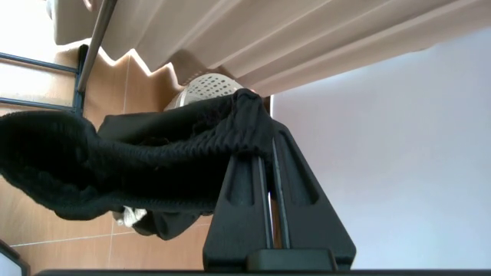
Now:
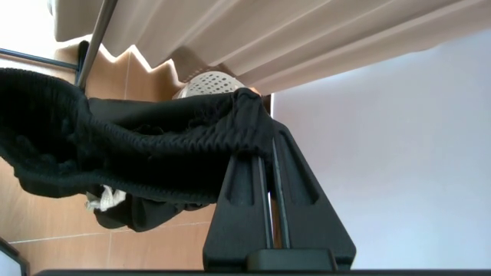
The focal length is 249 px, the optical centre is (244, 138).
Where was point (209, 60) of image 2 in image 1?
[208, 62]
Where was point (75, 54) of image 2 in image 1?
[75, 58]
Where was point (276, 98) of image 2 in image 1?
[275, 100]
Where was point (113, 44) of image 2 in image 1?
[113, 48]
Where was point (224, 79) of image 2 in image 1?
[223, 81]
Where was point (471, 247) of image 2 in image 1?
[471, 247]
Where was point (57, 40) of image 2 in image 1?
[57, 43]
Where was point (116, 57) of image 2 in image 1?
[115, 61]
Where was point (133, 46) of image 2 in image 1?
[132, 49]
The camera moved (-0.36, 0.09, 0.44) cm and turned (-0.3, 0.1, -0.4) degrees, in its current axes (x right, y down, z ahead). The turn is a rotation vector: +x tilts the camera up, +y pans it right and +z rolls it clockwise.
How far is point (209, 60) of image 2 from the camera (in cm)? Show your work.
Same point in image 1: (208, 62)
Lens distortion: small
Without the rotation = (208, 62) rotated by (0.3, -0.1, 0.4) degrees = (208, 60)
Parallax in x = 208 - 209 = -1 px, too small to triangulate
Estimated depth ≈ 102.5 cm
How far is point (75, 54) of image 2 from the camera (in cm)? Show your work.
Same point in image 1: (75, 58)
Lens distortion: small
Without the rotation = (75, 58) rotated by (0.3, -0.1, 0.4) degrees = (75, 55)
Parallax in y = 55 - 54 = 1 px, too small to triangulate
Estimated depth ≈ 100.8 cm
